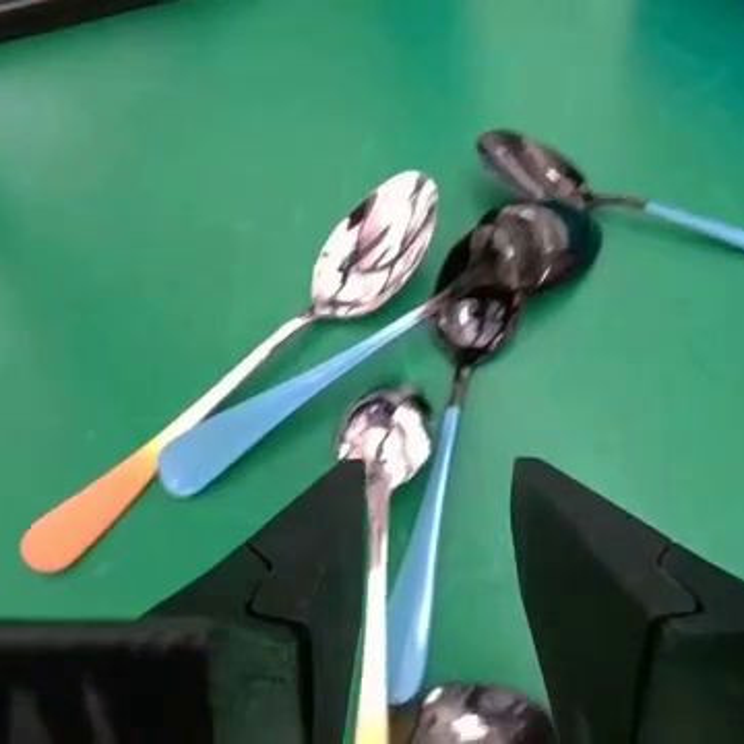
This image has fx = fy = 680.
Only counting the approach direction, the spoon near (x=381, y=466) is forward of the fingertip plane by 10.3 centimeters.
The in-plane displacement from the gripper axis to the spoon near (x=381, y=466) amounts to 0.7 centimeters to the left and 5.1 centimeters down.
